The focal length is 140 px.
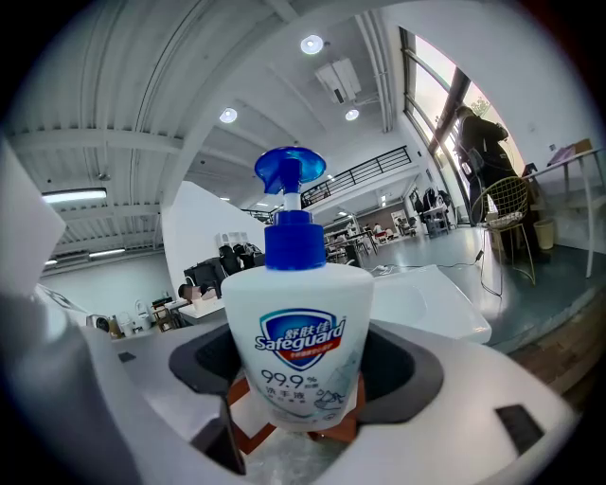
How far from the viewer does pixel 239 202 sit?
8.514 metres

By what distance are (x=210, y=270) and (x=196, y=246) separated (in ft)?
4.030

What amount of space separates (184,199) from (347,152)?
6598 mm

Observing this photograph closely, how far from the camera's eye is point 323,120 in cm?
477.1

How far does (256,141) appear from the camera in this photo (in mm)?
5313

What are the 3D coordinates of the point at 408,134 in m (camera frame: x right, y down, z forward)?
(3.766, -4.115, 3.569)

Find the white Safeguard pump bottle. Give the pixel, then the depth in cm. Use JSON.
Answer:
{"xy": [298, 331], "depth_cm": 5.7}

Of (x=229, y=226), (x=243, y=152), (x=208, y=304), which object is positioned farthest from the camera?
(x=243, y=152)

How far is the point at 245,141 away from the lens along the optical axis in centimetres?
514.7

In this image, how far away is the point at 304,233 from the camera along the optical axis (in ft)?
0.228

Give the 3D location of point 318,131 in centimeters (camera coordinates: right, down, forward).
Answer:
(73.6, -548.1, 550.0)

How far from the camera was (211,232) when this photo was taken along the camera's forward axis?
11.702ft

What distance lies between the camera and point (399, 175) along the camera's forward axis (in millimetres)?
4609

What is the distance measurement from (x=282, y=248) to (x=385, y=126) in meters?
7.292

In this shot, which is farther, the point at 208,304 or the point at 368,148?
the point at 368,148

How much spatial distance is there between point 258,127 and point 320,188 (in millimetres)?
3948

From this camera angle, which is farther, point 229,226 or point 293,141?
point 293,141

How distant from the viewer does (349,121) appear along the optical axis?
4811mm
